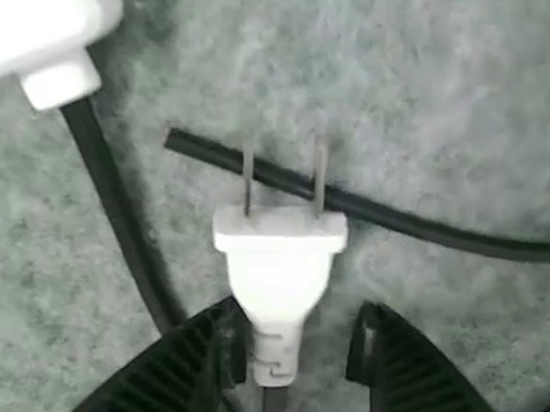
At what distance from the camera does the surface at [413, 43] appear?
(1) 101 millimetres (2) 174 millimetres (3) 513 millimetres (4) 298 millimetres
1
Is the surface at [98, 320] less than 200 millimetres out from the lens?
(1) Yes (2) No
1
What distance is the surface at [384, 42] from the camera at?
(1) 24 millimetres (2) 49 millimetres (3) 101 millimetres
3
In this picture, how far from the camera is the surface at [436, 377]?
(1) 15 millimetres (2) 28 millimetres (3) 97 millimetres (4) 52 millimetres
3
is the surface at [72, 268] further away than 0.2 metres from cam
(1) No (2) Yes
1
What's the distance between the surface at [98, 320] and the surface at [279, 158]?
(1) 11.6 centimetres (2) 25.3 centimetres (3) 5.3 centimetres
3
